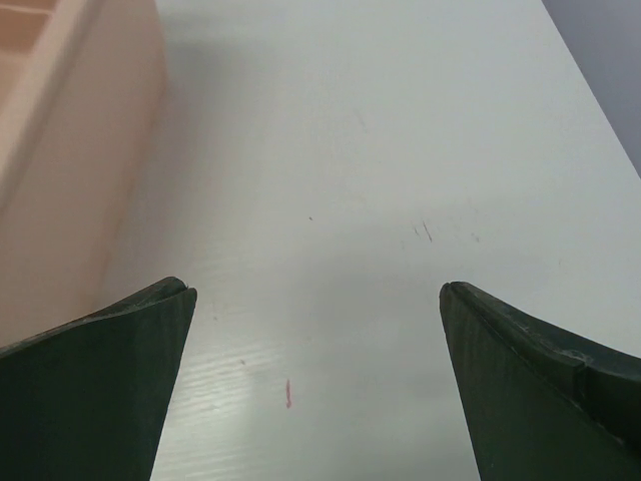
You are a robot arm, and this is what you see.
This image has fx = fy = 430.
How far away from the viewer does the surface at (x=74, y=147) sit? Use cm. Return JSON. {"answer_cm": 21.0}
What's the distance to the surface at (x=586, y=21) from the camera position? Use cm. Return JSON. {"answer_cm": 41.0}
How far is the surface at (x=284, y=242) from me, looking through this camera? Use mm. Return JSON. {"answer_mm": 303}
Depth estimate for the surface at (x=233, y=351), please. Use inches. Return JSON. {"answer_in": 10.7}
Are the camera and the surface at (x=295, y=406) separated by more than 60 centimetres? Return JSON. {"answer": false}
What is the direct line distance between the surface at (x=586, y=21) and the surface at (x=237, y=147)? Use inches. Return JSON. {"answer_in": 14.1}
